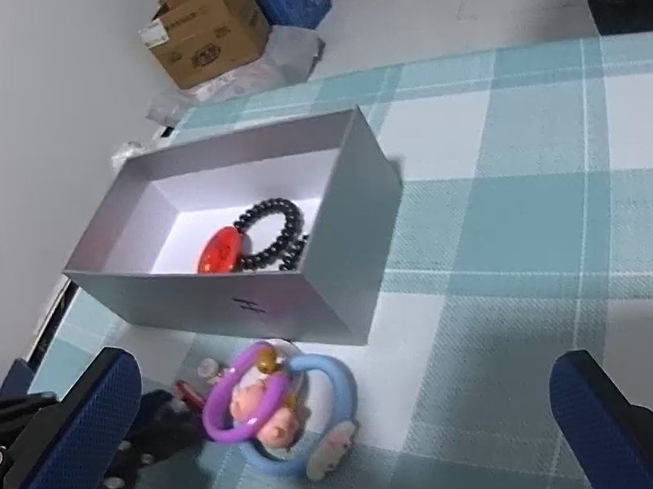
Before I pick it up, is the grey box @ (136, 253) wider than 20 centimeters? Return a boolean.
False
Tell me how far into the scene the plastic bag @ (292, 51) sits, measured from the camera. Use centimeters.
123.1 centimeters.
